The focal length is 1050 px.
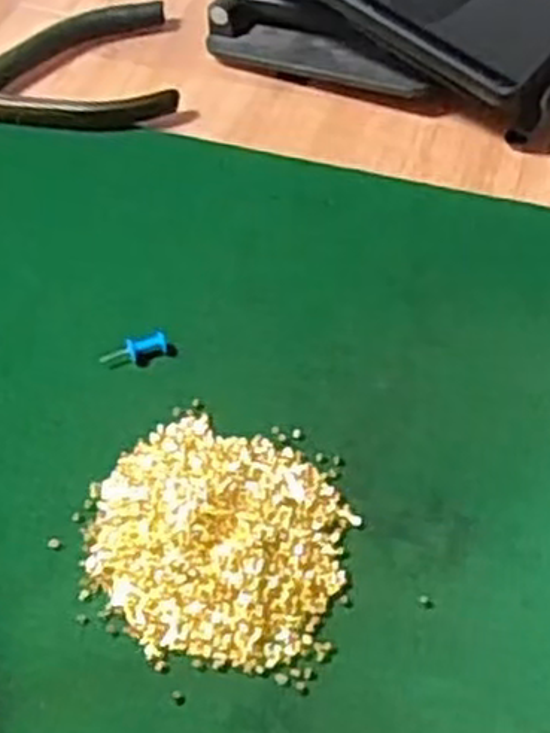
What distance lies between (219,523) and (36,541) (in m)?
0.055

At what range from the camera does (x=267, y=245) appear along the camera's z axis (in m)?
0.385

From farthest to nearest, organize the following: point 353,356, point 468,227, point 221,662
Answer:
1. point 468,227
2. point 353,356
3. point 221,662

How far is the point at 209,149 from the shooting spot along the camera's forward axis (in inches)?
16.49

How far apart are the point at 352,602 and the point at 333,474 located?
41 millimetres

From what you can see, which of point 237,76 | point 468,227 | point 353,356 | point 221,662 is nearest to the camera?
point 221,662

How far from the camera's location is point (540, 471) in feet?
1.042

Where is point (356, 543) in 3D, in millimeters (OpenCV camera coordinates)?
(23, 50, 301)

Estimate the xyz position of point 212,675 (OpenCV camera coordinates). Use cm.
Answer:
(-1.7, 8.0, 27.8)

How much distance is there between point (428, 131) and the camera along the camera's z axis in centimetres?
42.2

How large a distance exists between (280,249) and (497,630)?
0.159m

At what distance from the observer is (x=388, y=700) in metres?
0.274

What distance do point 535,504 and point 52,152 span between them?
9.37 inches

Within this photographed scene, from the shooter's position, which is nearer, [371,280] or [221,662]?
[221,662]

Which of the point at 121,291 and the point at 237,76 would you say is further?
the point at 237,76

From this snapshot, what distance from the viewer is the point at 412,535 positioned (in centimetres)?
30.4

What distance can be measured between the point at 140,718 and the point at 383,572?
3.00 inches

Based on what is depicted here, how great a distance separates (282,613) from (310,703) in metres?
0.024

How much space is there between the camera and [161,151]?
1.379 feet

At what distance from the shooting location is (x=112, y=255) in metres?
0.383

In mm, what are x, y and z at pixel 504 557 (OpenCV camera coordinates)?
(63, 53, 299)

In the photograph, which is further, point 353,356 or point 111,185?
point 111,185

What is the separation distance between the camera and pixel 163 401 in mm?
334
